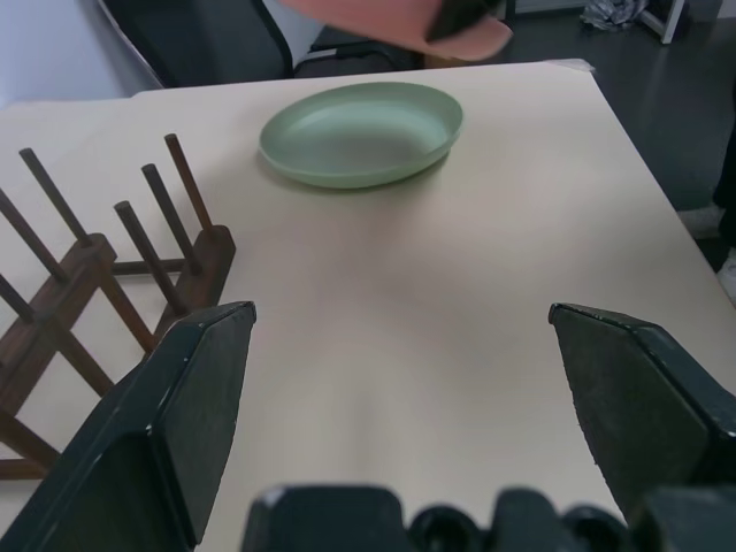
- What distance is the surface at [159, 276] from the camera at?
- 25.2 cm
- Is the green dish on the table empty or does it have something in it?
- The green dish is empty.
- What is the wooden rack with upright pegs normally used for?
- Holding dishes upright to dry or store
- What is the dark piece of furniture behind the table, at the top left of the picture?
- A black office chair
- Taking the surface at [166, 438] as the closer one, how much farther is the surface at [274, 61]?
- 106.2 cm
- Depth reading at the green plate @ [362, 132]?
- 44.4 cm
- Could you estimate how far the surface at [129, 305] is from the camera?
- 22.2 cm
